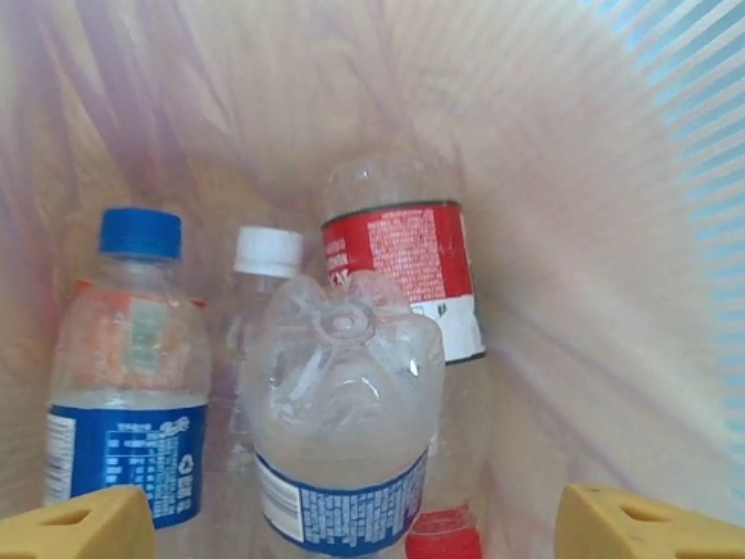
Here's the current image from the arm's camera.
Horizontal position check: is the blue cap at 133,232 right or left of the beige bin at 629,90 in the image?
Left
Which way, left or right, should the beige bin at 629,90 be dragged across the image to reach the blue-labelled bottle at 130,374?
Left
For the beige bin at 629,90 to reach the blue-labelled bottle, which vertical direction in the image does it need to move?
Down
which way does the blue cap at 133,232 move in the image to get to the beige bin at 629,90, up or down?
Up
